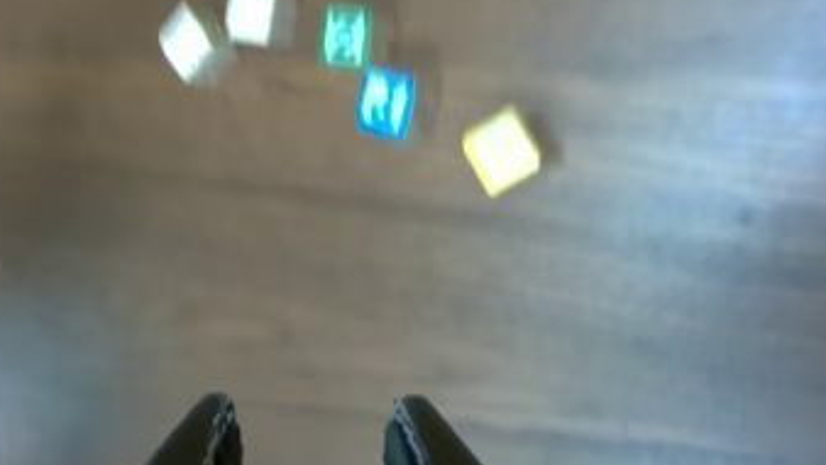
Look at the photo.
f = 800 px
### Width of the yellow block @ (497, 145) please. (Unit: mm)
32 millimeters

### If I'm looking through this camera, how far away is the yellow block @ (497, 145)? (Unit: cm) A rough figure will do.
39 centimeters

